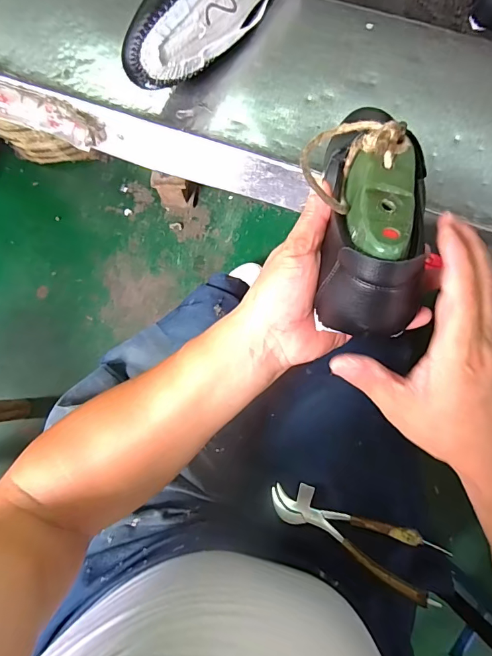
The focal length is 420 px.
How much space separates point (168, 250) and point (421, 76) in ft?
2.722

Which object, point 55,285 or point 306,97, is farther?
point 55,285

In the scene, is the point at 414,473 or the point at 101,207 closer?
the point at 414,473

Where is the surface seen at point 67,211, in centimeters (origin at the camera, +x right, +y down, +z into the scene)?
(-51.3, -33.6, 121.0)

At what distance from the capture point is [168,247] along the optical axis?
1161 mm

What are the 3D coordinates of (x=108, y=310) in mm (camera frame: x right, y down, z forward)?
(-369, -48, 1136)

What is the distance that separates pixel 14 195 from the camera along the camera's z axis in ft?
4.039

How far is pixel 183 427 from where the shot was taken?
0.313 meters

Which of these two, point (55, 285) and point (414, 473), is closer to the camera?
point (414, 473)

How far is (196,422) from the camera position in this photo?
1.032 feet

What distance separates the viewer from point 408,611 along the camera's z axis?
1.634 feet

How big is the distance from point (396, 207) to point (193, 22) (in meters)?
0.299

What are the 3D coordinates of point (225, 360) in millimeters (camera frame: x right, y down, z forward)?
(-15, 23, 303)

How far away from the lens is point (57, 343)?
45.19 inches

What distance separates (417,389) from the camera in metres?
0.265

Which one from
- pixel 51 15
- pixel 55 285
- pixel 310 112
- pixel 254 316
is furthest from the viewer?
pixel 55 285

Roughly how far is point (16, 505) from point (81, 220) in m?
1.055

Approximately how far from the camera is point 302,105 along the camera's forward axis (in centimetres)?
43.4

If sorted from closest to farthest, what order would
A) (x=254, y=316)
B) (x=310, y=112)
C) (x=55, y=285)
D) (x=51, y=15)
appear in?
(x=254, y=316) → (x=310, y=112) → (x=51, y=15) → (x=55, y=285)

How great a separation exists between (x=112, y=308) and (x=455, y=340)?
40.03 inches

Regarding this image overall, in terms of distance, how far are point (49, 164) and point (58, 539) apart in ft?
4.060

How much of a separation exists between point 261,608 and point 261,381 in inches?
7.72

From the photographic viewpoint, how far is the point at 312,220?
290mm
